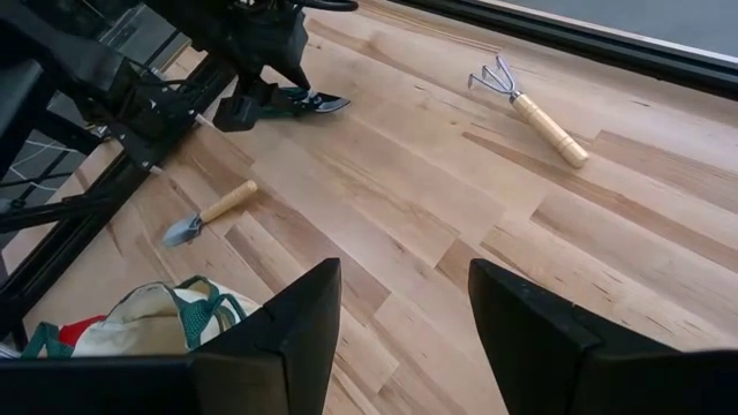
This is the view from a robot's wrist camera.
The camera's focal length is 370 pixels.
If the hand keeps moving straight where it points, how far until the fingertips are level with the bag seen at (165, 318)? -> approximately 192 millimeters
how much to nudge the hand left or right for the bag -> 209 millimeters left
vertical gripper-frame offset to the bag? -> 164 millimeters down
